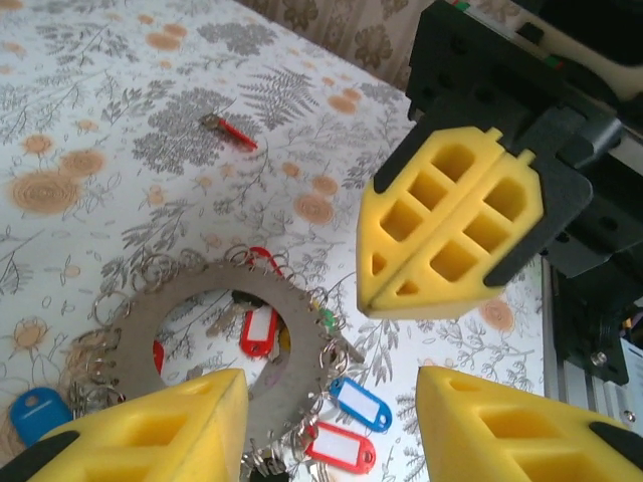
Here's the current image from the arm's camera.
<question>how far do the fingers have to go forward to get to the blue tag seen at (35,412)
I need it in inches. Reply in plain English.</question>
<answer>The approach depth from the fingertips to the blue tag seen at (35,412) is about 2.9 in.</answer>
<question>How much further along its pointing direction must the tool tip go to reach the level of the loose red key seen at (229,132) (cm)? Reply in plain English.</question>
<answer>For the fingertips to be even with the loose red key seen at (229,132), the arm must advance 34.4 cm.</answer>
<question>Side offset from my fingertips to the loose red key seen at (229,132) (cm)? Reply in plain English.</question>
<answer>The lateral shift required before the jaws line up with the loose red key seen at (229,132) is 10.2 cm to the left.</answer>
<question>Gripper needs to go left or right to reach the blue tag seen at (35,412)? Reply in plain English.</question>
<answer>In this image, the blue tag seen at (35,412) sits on the gripper's left.</answer>
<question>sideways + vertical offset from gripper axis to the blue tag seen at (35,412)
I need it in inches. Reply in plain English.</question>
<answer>In the gripper frame, pointing the fingers straight at the blue tag seen at (35,412) calls for a shift of 6.1 in to the left and 3.9 in down.</answer>
